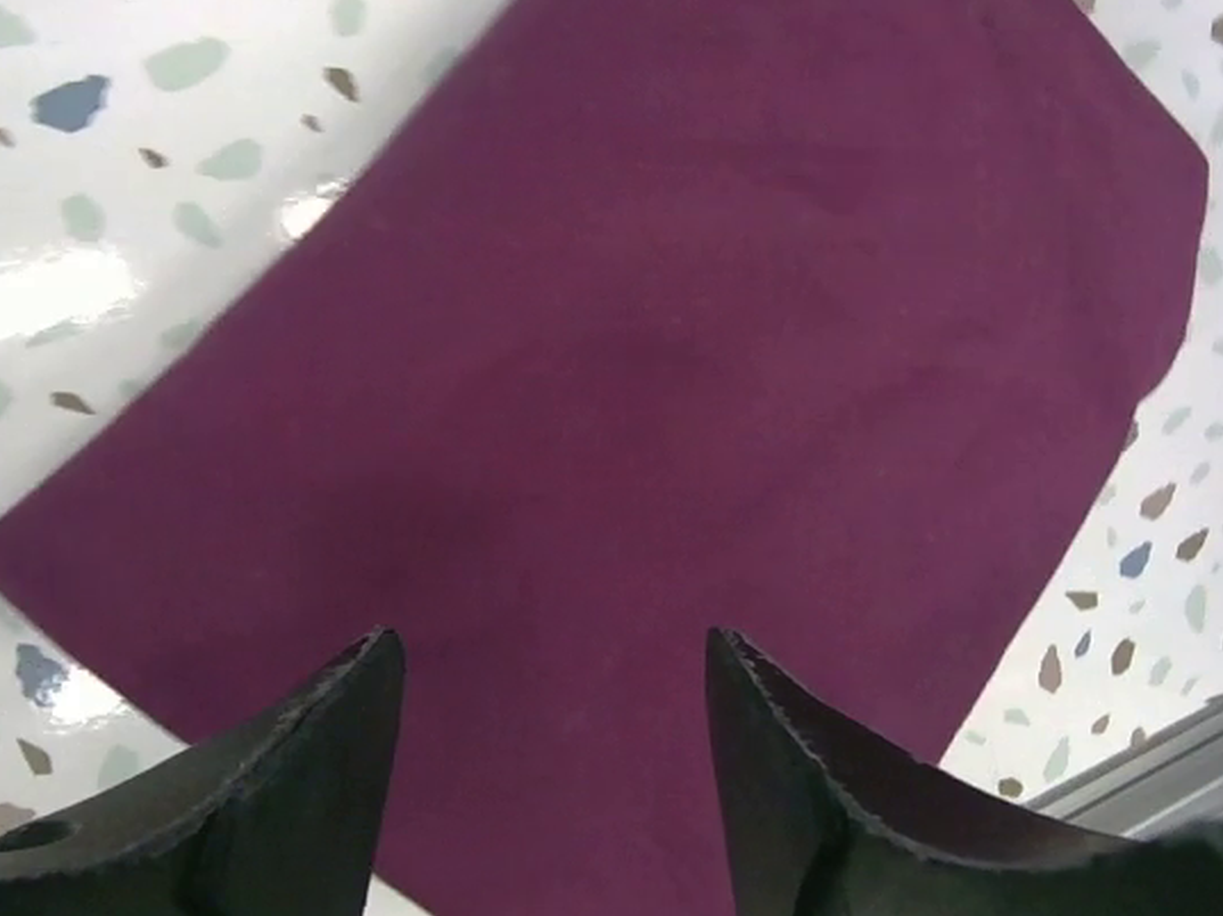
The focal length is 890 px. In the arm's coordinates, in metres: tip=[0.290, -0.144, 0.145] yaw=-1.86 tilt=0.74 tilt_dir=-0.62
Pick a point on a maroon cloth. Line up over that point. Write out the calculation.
Maroon cloth: pixel (754, 304)
Going straight down, the gripper lands at: (455, 521)
Error right in the picture ≈ 0.096 m
Error up in the picture ≈ 0.064 m
Picture right, in the arm's axes = (cos(yaw), sin(yaw)) = (cos(-1.86), sin(-1.86)) = (-0.285, -0.958)
Picture up, in the arm's axes = (-sin(yaw), cos(yaw)) = (0.958, -0.285)
Move = error right × picture right + error up × picture up = 0.096 × (-0.285, -0.958) + 0.064 × (0.958, -0.285) = (0.034, -0.110) m
Goal = tip + move = (0.290, -0.144) + (0.034, -0.110) = (0.324, -0.254) m
Length of the move = √(0.034² + (-0.110)²) = 0.115 m
Lined up already (within 0.02 m)? 0.115 ≥ 0.02, so no
